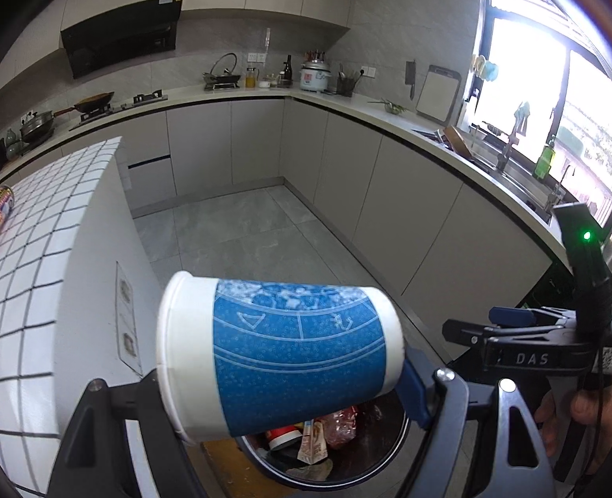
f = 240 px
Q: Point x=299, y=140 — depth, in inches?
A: Roughly 62.2 in.
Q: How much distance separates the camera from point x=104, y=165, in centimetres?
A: Roughly 26.4 cm.
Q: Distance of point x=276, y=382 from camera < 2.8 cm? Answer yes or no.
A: No.
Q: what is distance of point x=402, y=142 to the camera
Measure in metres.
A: Roughly 0.905 m.
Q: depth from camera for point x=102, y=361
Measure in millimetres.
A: Roughly 161 mm.
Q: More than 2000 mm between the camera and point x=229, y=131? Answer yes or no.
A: No.
